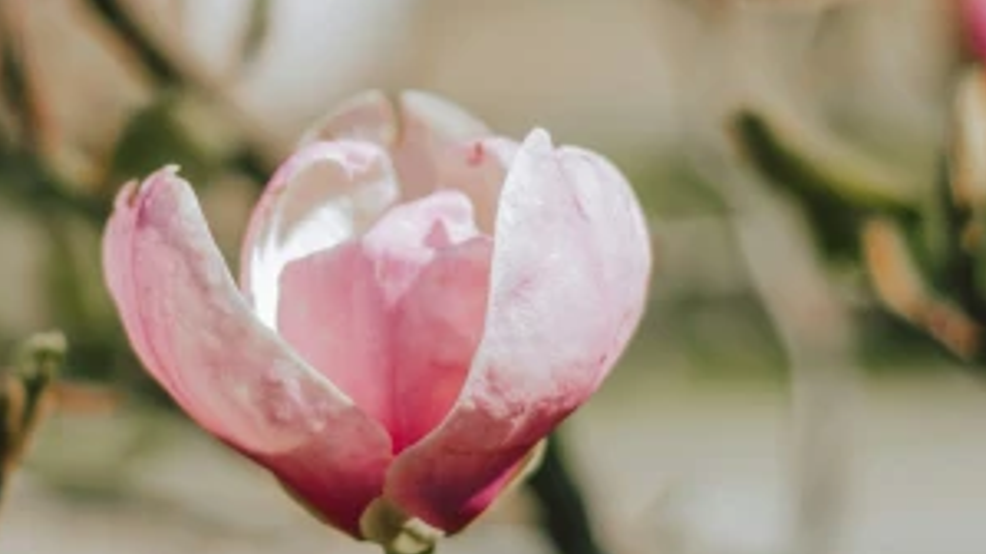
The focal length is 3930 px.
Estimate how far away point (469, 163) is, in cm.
63.0
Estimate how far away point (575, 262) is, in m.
0.573
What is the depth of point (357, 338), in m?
0.600
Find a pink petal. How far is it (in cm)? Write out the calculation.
Position in the image: (535, 328)
Edge pixels: (443, 529), (608, 159)
Span in the image = √((608 − 443)² + (529 − 159)²) = 405 px
True span ≈ 5.9 cm
Distance from the camera = focal length × true span / span in the image = 3930 × 5.9 / 405 = 57.3 cm
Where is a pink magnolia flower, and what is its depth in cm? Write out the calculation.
Position in the image: (390, 308)
Edge pixels: (133, 341), (647, 275)
Span in the image = √((647 − 133)² + (341 − 275)²) = 518 px
True span ≈ 7.7 cm
Distance from the camera = focal length × true span / span in the image = 3930 × 7.7 / 518 = 58.4 cm
